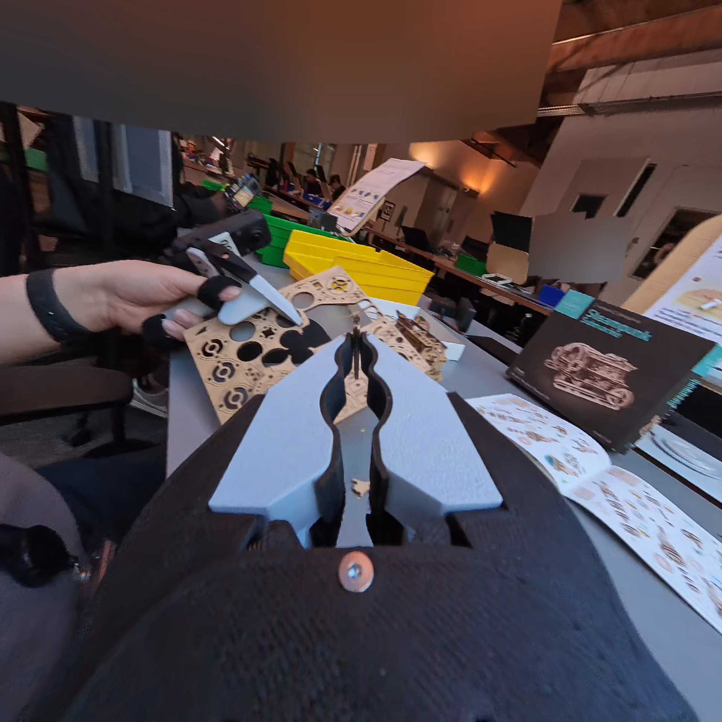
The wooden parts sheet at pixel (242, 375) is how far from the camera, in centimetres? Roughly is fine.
27
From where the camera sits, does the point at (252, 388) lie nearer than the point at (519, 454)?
Nope
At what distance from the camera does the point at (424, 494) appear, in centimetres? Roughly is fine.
7
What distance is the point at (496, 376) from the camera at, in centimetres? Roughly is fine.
55
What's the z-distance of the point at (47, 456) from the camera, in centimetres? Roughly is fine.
92
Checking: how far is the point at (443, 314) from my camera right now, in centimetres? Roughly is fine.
83
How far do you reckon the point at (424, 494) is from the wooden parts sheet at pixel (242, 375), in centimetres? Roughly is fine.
23
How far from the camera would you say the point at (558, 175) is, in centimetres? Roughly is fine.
456
